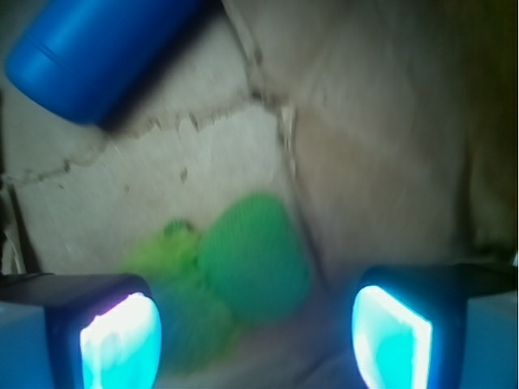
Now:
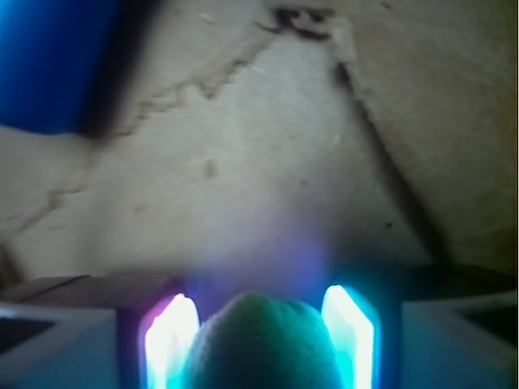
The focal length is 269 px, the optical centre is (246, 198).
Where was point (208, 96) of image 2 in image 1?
[196, 127]
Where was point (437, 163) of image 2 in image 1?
[326, 209]
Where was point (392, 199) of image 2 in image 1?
[294, 225]
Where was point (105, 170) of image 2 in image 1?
[111, 155]
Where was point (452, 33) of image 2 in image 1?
[359, 132]
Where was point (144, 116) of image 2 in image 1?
[149, 127]
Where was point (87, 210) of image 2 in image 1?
[89, 179]
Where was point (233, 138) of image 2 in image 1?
[205, 159]
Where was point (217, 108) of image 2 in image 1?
[200, 137]
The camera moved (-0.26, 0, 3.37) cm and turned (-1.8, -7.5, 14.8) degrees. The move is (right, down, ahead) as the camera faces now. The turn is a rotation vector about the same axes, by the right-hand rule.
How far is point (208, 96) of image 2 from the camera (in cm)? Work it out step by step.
Same point in image 1: (196, 127)
Lens distortion: small
Corrected for the turn = (196, 127) rotated by (1.8, 7.5, -14.8) degrees = (214, 130)
Disparity in y = 130 − 96 = 34 px
Pixels from centre = 130 − 198 = -68 px
Depth = (focal length × move down − pixels from centre × move ahead) / disparity = (269 × 0 − (-68) × 3.37) / 34 = (0 − (-229.16)) / 34 = 229.16 / 34 = 6.7 cm
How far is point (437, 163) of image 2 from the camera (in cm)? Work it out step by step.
Same point in image 1: (326, 209)
Lens distortion: too large to triangulate
Depth by eye ≈ 5.9 cm
